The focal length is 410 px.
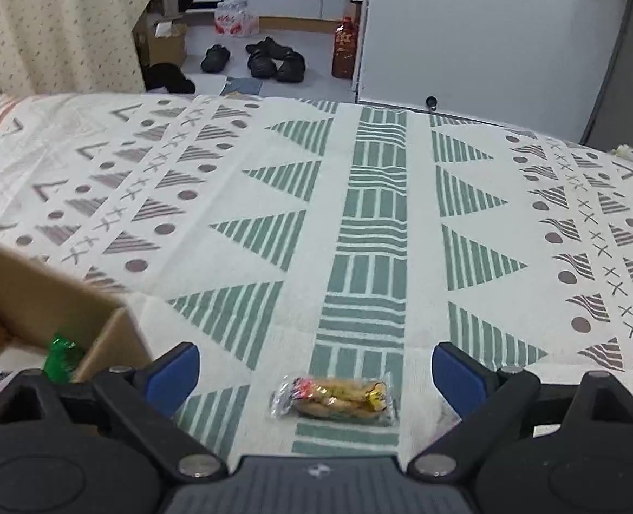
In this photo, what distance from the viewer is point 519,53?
115.3 centimetres

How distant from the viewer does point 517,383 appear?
0.086 m

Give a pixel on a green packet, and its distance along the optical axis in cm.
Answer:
(62, 357), 15.5 cm

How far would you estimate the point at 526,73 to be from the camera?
1197 millimetres

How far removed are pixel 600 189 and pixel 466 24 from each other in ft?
3.547

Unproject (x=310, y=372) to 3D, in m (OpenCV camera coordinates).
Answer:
(-0.004, 0.065, 0.220)

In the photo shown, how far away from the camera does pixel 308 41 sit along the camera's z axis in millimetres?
2066

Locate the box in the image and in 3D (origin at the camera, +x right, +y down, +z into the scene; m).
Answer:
[24,277], at (-0.130, 0.010, 0.144)

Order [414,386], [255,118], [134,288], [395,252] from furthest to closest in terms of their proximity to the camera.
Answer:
[255,118], [395,252], [134,288], [414,386]

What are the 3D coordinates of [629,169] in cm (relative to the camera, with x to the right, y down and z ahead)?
(41.2, -11.4, 40.1)

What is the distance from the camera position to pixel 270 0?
217.0 centimetres

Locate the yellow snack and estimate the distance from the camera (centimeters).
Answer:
(335, 397), 19.3 centimeters

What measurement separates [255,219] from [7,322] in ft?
0.658

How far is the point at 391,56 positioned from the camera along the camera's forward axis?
1298 millimetres

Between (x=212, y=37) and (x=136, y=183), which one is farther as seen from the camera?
(x=212, y=37)

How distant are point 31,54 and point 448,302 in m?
0.824

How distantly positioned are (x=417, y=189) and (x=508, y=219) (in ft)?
0.283

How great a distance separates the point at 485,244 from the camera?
301mm

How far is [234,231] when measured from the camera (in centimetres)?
30.4

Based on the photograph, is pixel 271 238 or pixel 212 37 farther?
pixel 212 37
